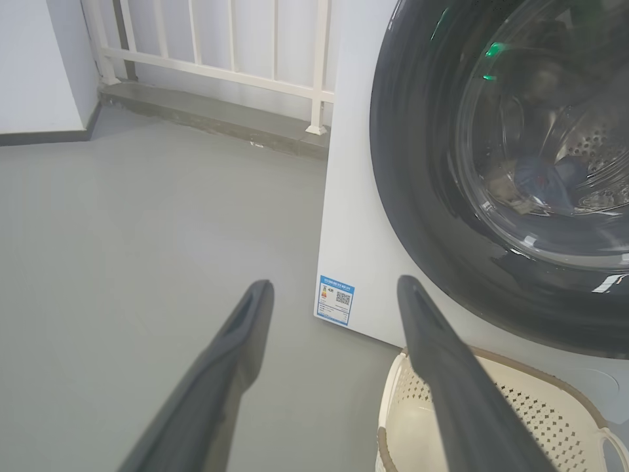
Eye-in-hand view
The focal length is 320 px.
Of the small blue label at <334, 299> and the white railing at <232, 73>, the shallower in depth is the small blue label.
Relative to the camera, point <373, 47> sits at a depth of 0.330 metres.
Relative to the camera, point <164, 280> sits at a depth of 0.708 metres.
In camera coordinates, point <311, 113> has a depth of 1.213 metres.
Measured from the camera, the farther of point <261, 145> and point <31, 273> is point <261, 145>.
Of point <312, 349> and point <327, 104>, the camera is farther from point <327, 104>.
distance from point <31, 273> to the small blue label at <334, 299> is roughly 0.653 metres
